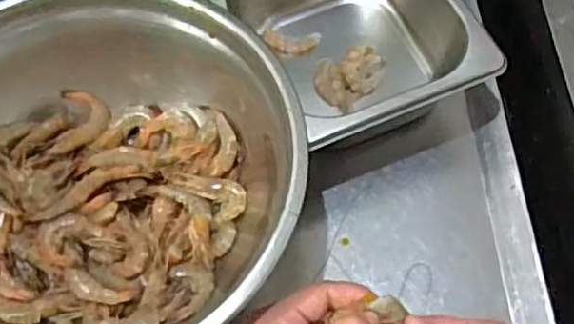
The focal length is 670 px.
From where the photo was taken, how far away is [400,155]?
0.484m

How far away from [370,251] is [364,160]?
0.245ft

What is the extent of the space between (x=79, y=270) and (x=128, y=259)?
2.9cm

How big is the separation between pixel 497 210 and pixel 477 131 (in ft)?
0.214

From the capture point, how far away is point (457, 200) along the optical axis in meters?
0.456

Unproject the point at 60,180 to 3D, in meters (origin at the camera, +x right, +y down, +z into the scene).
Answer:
(-0.142, 0.012, 0.432)

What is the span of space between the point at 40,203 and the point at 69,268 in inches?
1.68

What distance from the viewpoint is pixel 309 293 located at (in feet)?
1.135

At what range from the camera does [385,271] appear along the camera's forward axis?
0.432 m

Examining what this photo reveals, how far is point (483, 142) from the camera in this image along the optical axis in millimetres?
475

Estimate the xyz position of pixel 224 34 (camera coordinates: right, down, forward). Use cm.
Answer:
(-3.6, -7.4, 39.4)

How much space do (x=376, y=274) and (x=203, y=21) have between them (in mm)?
192

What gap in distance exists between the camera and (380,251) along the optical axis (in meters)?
0.439

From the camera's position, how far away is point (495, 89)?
0.485 meters

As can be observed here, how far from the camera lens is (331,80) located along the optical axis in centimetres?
49.5

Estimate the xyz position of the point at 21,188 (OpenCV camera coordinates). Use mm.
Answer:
(-163, 16, 425)

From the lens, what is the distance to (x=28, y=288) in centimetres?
41.0

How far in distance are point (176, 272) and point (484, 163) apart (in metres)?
0.225
